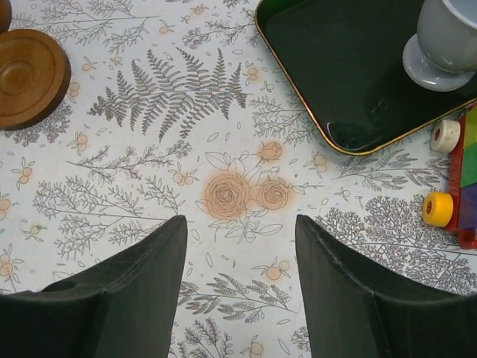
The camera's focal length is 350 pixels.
[request] Estimate the camera-relative 3D coordinates of the cup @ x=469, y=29. Units: inches. Axes: x right, y forward, z up.
[reply] 5.6, 8.4, 3.7
